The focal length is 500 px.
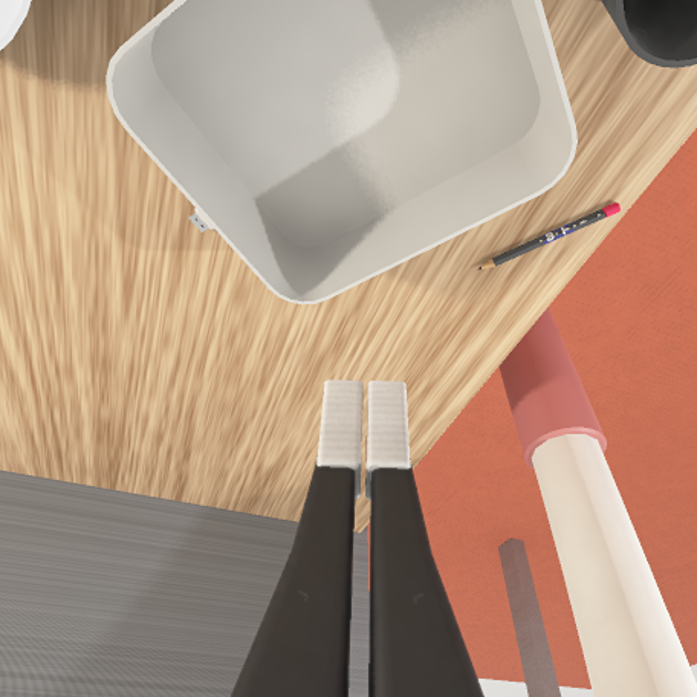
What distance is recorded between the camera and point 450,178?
355 millimetres

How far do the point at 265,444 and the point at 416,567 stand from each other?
0.519 meters

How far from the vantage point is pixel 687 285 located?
145.4 centimetres

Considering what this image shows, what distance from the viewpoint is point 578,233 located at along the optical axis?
1.267 ft

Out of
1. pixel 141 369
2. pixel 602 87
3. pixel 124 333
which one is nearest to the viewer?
pixel 602 87

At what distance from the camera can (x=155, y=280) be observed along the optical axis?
0.423m

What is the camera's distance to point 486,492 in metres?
2.263

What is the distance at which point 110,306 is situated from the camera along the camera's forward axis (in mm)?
443

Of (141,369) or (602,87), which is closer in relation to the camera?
(602,87)

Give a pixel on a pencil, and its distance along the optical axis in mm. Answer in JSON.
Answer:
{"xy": [554, 236], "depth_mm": 380}

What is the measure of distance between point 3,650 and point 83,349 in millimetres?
318

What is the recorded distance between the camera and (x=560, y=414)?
0.540m

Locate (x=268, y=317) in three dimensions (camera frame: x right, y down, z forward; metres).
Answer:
(-0.071, -0.027, 0.449)

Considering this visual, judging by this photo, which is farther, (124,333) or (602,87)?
(124,333)

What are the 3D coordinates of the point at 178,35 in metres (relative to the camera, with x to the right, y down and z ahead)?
(-0.099, -0.181, 0.300)

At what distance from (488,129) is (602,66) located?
0.074 metres

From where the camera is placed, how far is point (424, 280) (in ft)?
1.374

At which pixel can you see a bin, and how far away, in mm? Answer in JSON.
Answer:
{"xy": [350, 100], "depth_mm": 322}

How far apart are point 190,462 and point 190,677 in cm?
23.2
